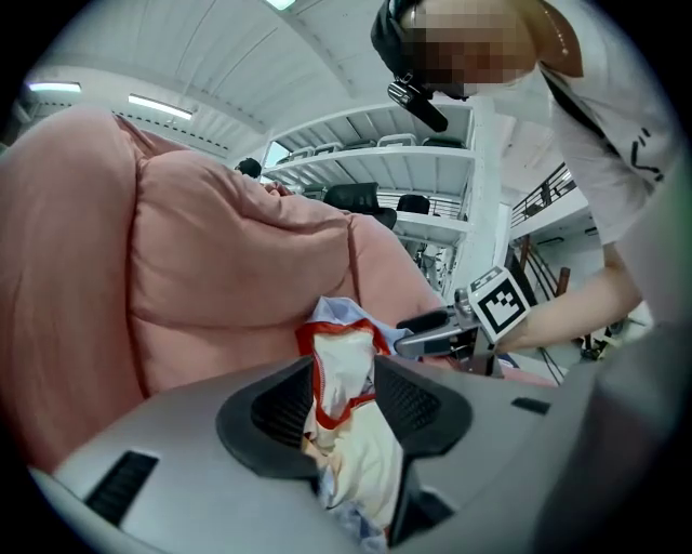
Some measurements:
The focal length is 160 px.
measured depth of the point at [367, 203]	78.9 cm
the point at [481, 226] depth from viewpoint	96.9 cm
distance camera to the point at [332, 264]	29.7 cm
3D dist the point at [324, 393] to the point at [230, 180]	29.5 cm
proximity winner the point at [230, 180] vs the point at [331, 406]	The point at [230, 180]
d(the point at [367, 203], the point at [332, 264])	62.3 cm
